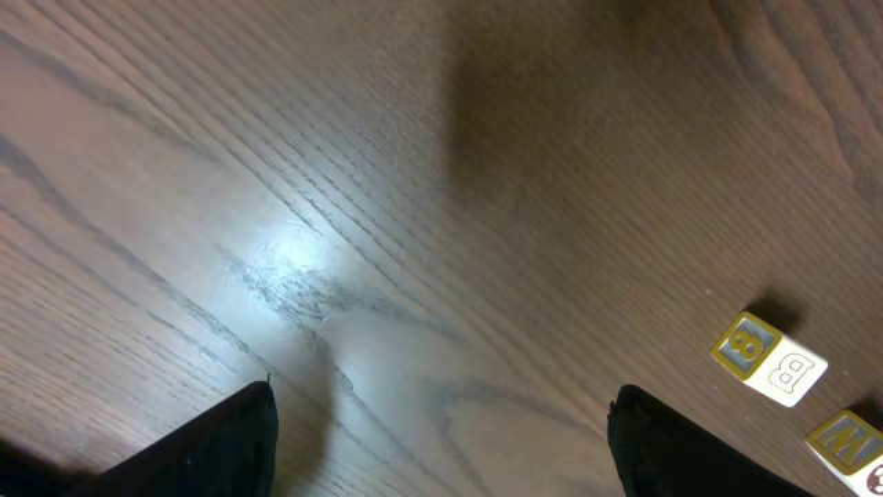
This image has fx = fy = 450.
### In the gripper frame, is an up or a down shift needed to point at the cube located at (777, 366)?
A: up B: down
B

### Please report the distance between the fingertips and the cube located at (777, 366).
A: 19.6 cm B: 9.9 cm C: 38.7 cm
A

